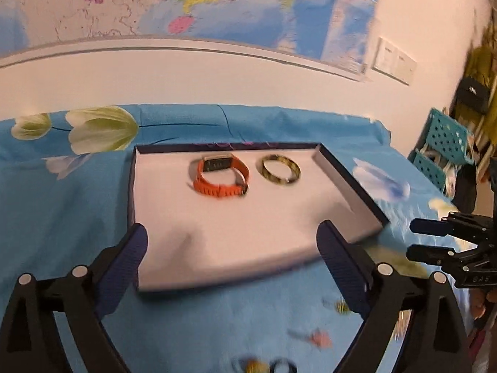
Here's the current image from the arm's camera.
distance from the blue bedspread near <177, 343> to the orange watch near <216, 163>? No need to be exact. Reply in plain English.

I get 22 cm.

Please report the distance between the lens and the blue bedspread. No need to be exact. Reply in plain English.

Its depth is about 13 cm.

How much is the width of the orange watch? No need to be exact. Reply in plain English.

My estimate is 7 cm.

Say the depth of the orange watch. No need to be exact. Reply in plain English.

I'd say 29 cm.

